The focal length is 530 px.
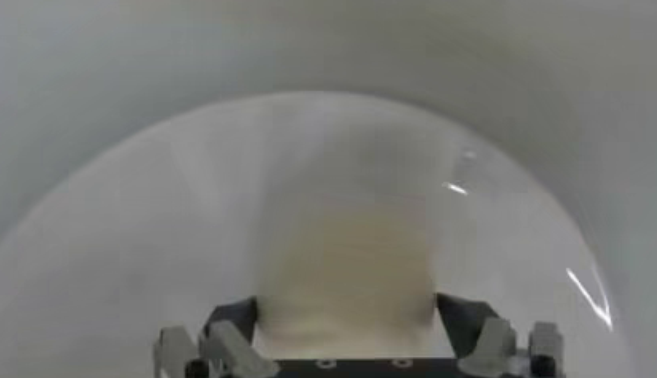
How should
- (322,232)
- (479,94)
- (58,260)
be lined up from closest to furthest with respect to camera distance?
(58,260) < (322,232) < (479,94)

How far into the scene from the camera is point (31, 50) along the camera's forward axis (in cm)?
21.9

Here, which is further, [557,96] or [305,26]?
[557,96]

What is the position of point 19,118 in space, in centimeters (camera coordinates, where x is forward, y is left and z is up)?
(21.8, 12.9, 2.9)

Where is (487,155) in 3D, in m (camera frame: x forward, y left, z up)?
(0.235, -0.071, 0.015)

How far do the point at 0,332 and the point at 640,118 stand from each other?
32.3 centimetres

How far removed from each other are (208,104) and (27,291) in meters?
0.105

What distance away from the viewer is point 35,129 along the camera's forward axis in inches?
8.63

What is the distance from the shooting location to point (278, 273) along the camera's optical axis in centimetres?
23.1

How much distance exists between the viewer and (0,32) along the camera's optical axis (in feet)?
0.709

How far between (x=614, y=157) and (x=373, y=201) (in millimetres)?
143

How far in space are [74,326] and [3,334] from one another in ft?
0.081

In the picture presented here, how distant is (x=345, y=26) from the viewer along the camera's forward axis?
249mm

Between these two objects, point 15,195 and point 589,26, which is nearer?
point 15,195

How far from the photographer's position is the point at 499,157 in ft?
0.773

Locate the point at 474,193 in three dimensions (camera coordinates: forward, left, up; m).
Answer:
(0.242, -0.067, -0.002)

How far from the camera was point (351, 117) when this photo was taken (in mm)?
221

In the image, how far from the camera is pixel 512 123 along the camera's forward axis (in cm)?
26.9

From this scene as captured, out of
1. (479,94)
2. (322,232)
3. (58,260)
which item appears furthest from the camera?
(479,94)

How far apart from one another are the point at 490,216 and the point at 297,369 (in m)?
0.127

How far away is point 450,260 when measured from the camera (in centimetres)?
25.0

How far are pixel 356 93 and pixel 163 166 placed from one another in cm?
9.6
